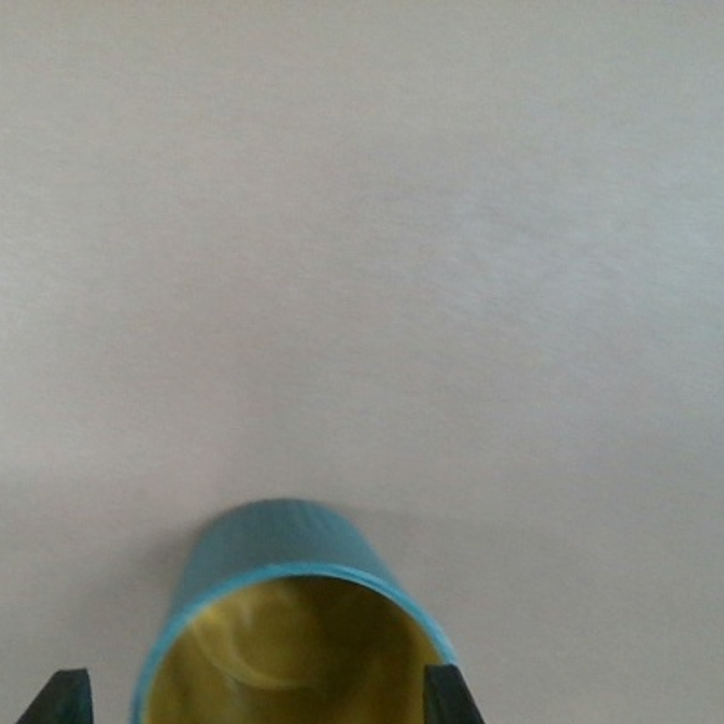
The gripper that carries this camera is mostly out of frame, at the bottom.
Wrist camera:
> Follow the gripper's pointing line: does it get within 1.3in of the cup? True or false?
false
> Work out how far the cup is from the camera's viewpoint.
10in
